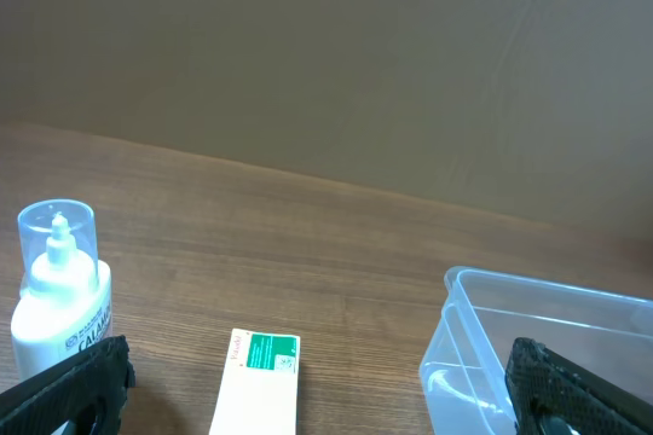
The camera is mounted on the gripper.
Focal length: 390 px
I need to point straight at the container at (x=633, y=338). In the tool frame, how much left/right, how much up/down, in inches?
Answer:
right: 10.2; down: 6.3
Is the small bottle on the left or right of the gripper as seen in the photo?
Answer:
left
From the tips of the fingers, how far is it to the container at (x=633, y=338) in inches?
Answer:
13.9
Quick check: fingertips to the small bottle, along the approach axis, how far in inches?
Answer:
2.9
